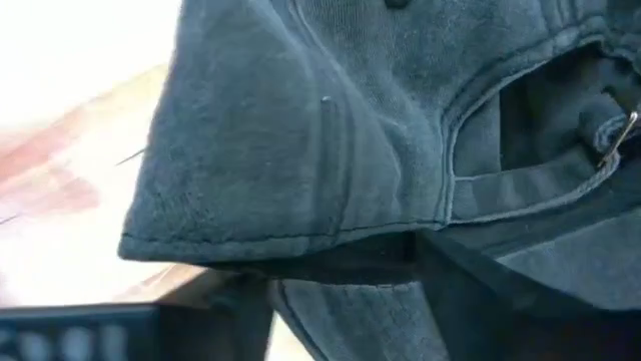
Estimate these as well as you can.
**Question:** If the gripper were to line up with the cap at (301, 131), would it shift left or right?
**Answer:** Left.

